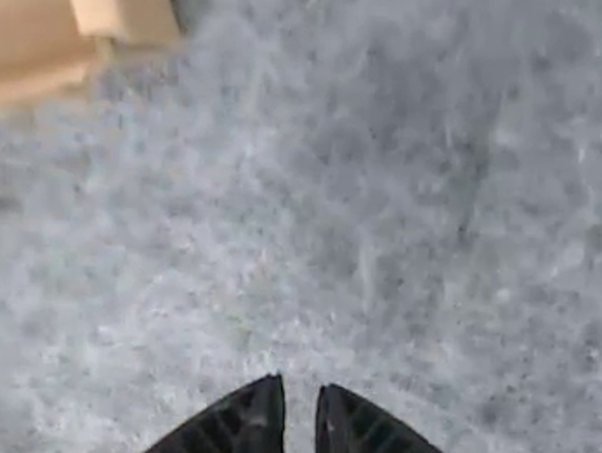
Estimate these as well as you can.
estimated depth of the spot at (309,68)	134 mm.
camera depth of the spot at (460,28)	130 mm.
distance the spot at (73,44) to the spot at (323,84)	41 mm.
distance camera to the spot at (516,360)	141 mm.
